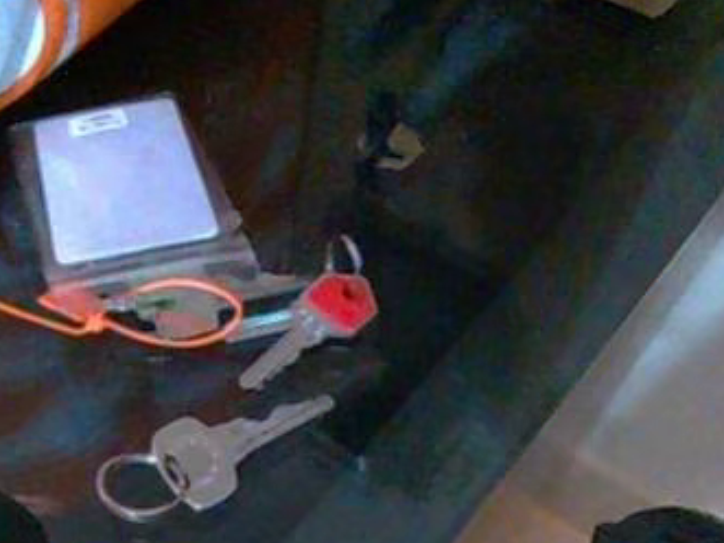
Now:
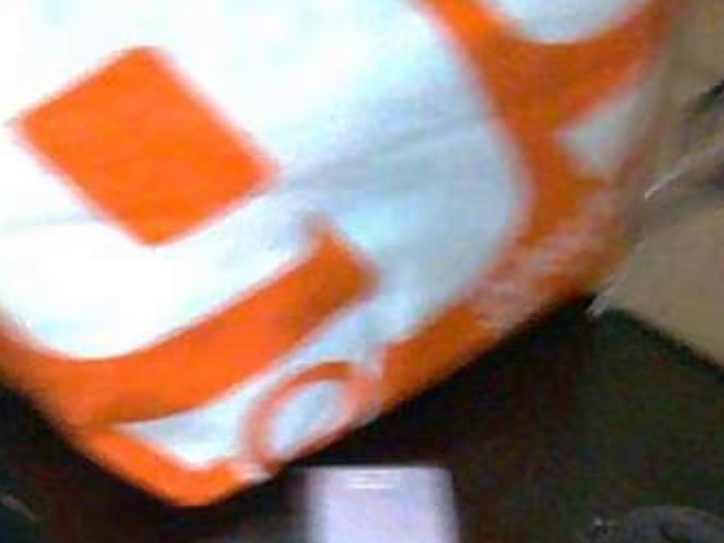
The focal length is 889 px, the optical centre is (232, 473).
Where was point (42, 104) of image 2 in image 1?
out of view
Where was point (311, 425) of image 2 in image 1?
[1, 58]
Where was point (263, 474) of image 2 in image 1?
out of view
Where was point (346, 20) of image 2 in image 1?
out of view
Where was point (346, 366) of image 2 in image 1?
out of view
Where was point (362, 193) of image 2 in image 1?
out of view
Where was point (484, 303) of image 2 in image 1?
out of view
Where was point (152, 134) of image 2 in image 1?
out of view
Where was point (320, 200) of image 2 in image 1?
out of view
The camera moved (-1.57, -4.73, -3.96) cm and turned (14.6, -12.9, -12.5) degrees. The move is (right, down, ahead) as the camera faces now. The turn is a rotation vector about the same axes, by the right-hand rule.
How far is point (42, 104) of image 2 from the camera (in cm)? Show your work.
In image 1: out of view, so can't triangulate
Estimated depth ~ 25.8 cm
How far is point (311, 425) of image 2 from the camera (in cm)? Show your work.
In image 1: (1, 58)
Lens distortion: small
Without the rotation = (1, 58) rotated by (-14.6, 12.9, 12.5) degrees = (277, 300)
Disparity in y = 300 - 425 = -125 px
Pixels from centre = 300 - 473 = -173 px
Depth = (focal length * move down - pixels from centre * move ahead) / disparity = (889 * (-4.73) - (-173) * (-3.96)) / (-125) = (-4204.97 - 685.08) / (-125) = -4890.05 / (-125) = 39.1 cm
